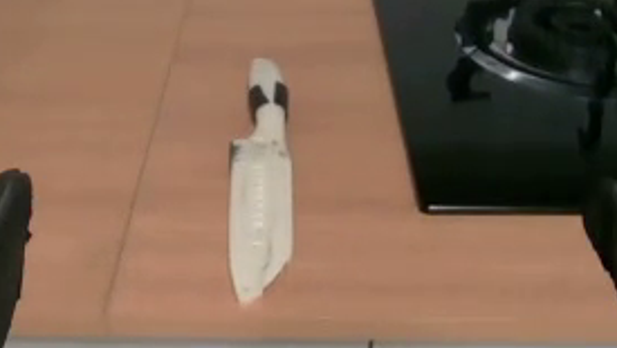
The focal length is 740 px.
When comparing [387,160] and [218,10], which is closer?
[387,160]

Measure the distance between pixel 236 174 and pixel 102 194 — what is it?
91 mm

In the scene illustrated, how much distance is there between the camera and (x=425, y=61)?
2.085 feet

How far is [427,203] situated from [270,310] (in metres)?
0.136

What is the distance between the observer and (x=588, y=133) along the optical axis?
55.3 centimetres

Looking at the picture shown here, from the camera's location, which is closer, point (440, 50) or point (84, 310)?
point (84, 310)

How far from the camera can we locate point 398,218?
473 mm

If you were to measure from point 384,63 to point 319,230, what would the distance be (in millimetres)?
227

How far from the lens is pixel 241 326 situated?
399 millimetres

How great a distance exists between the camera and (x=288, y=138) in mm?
542

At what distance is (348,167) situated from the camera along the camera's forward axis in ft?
1.693

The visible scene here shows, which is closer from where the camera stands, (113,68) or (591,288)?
(591,288)

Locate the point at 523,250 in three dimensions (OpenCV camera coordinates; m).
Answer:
(0.130, 0.047, 0.453)

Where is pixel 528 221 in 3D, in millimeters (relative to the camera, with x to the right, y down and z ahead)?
(138, 31, 473)

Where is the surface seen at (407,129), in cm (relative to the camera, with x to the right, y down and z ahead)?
(7.2, -3.2, 55.2)

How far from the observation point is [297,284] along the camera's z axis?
42.4 cm

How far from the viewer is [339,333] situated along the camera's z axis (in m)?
0.402

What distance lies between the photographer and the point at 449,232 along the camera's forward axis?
18.28 inches

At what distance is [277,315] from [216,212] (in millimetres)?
98

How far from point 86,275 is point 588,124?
0.380 m

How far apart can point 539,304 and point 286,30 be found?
1.221 feet

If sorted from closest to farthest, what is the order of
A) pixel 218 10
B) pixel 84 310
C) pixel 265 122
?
pixel 84 310
pixel 265 122
pixel 218 10

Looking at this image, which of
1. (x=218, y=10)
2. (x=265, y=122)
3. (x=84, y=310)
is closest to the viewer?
(x=84, y=310)
